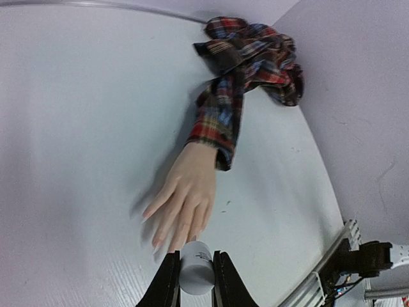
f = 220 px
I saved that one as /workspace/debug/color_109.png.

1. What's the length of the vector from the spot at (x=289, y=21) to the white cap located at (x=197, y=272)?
0.832m
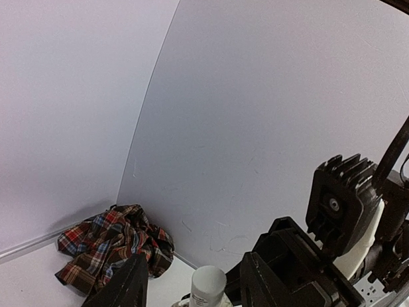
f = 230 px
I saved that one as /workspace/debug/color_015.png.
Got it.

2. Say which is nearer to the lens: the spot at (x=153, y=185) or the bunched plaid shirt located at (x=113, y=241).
the bunched plaid shirt located at (x=113, y=241)
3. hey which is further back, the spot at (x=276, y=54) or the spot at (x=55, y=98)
the spot at (x=276, y=54)
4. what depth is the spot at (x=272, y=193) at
0.585m
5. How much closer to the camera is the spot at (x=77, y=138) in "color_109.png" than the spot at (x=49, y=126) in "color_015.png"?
0.186m
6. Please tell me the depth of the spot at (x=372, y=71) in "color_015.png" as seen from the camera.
0.422m
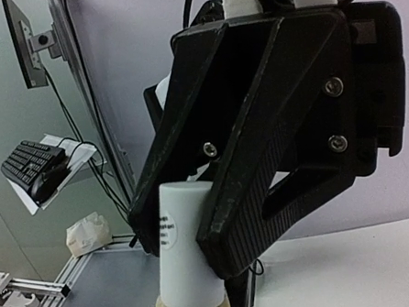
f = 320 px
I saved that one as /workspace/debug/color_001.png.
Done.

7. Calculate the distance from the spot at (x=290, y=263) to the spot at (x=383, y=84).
0.671m
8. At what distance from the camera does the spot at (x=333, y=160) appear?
0.105m
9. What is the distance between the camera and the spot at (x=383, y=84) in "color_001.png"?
0.101m
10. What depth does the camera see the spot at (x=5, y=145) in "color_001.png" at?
1.306m
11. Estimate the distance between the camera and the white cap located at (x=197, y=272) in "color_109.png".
0.074m
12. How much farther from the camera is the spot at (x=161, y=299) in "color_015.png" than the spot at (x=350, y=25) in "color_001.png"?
0.430m
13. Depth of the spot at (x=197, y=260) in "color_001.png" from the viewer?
0.069m
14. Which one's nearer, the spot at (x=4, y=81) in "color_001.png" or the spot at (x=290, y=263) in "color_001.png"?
the spot at (x=290, y=263) in "color_001.png"
